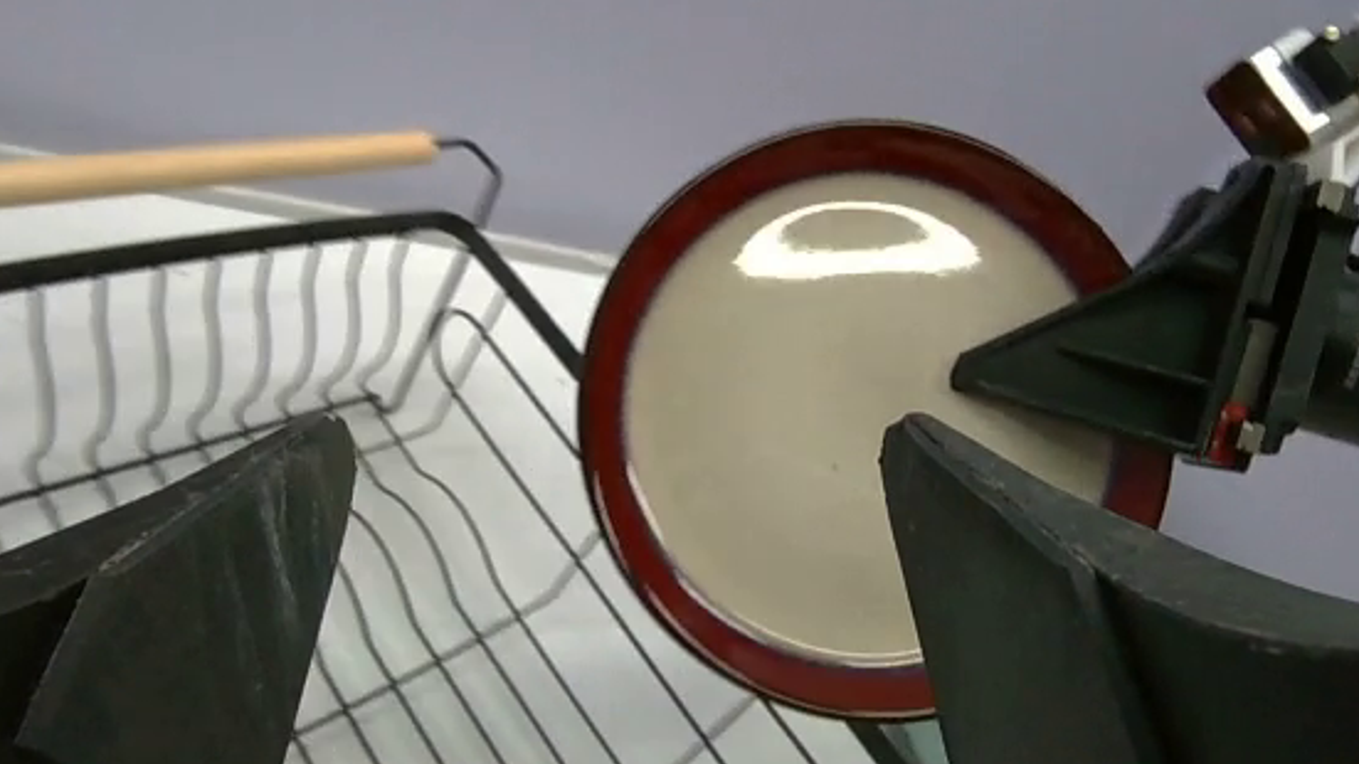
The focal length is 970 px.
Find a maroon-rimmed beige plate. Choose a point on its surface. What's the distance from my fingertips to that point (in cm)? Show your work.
Where the fingertips would meet: at (617, 431), depth ≈ 14.9 cm
Maroon-rimmed beige plate: at (792, 306), depth ≈ 33.1 cm
Ahead = object depth − fingertip depth = 33.1 − 14.9 = 18.2 cm
Right of the fingertips ≈ 5.3 cm
Down from the fingertips ≈ -2.3 cm
Straight-line distance = √(ahead² + right² + down²) = √(18.2² + 5.3² + (-2.3)²) = 19.1 cm
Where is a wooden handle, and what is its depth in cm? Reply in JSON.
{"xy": [102, 176], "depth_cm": 38.8}
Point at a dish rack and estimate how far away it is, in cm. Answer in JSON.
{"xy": [509, 738], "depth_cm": 49.6}
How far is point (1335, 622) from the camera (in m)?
0.068
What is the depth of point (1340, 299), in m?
0.298
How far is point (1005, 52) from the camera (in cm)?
77.2
